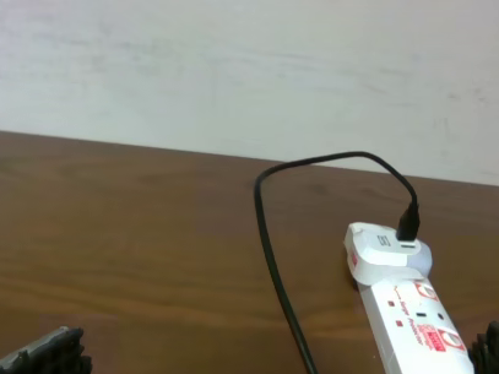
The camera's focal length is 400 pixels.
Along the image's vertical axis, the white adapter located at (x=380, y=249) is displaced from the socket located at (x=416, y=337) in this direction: up.
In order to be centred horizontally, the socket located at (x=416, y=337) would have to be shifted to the left.
